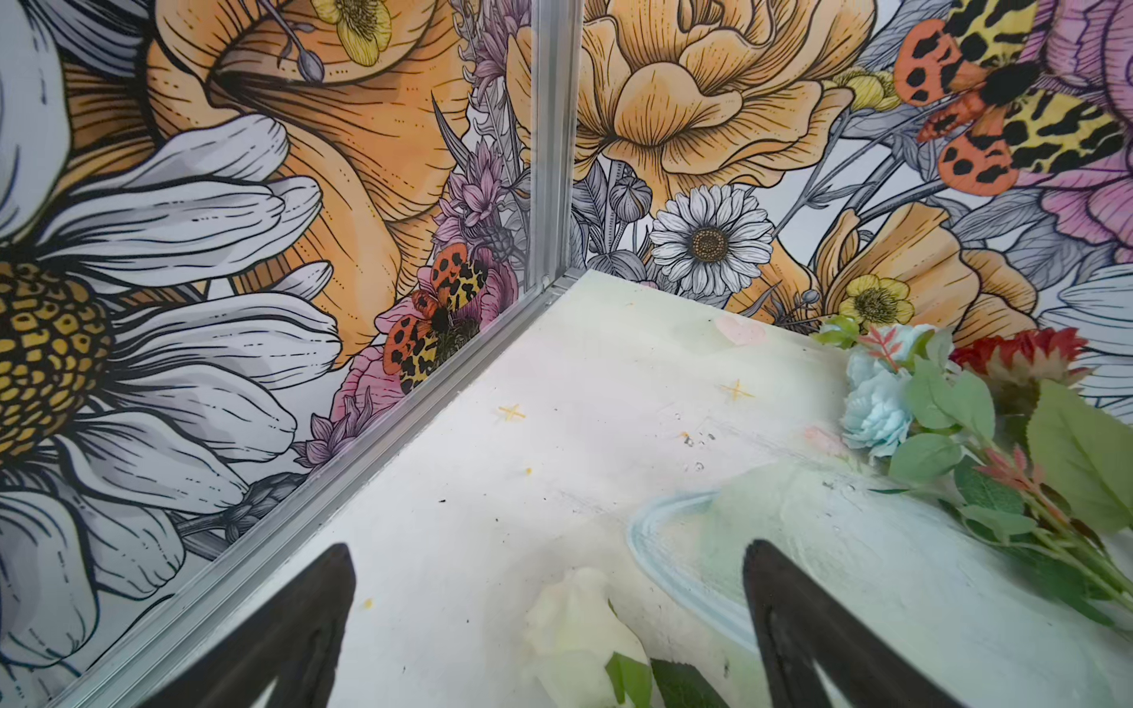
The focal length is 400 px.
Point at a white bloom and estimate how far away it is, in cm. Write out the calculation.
Pixel: (710, 234)
Opposite edges: (711, 187), (711, 295)
Size in pixels = 295 - 187 = 108 px
Real size ≈ 10.9 cm
Distance from the camera = focal length × real size / size in pixels = 400 × 10.9 / 108 = 40.4 cm
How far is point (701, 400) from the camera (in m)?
0.335
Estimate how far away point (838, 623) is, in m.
0.070
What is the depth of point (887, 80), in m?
0.302
